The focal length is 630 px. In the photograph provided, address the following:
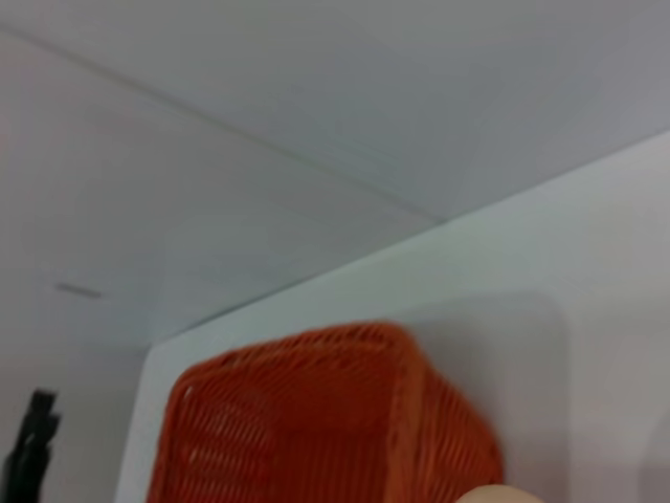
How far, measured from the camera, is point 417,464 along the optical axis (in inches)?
10.32

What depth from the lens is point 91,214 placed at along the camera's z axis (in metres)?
0.475

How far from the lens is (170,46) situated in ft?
0.964

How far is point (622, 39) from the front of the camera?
26.5 centimetres

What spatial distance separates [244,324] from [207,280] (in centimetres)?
7.4

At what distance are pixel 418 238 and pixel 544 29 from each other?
0.679 ft

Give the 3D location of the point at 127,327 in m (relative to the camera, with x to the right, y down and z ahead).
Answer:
(-0.259, 0.090, 0.767)

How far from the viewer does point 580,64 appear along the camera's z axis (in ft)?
0.922

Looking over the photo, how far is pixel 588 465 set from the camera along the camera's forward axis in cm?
29.5

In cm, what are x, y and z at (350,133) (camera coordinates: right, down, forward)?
(0.4, -6.5, 34.5)

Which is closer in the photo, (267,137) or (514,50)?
(514,50)

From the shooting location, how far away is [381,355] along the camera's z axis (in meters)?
0.304

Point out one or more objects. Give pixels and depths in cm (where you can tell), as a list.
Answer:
- orange basket (315,420): 44.7 cm
- pastry (505,495)

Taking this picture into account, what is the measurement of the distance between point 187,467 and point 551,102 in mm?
360

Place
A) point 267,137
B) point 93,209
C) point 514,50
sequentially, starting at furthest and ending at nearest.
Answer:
point 93,209, point 267,137, point 514,50

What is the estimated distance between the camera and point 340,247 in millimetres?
489

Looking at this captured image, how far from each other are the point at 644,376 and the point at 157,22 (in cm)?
26.7

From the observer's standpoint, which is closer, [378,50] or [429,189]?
[378,50]
